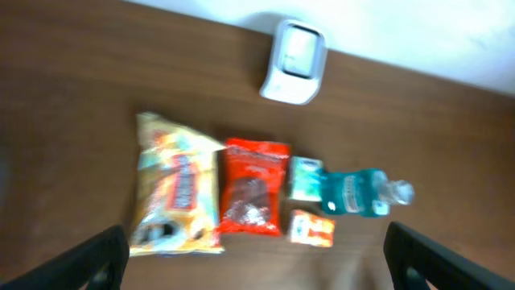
I'm about to grab the bottle at x=360, y=192. How wide is it? Measure in millimeters. Leave out the unit.
71
Compared to 200 mm, is the white barcode scanner at x=290, y=87 wider? Reply YES or NO.
NO
What's the straight distance from the red packet at x=256, y=158 over to the bottle at x=360, y=192? Measure in millimeters. Leave out the unit.
170
Can u tell how long the red packet at x=256, y=158 is
Measure in millimeters. Leave out the unit.
145
Which one is more distant from the lens: the bottle at x=360, y=192 or the white barcode scanner at x=290, y=87?
white barcode scanner
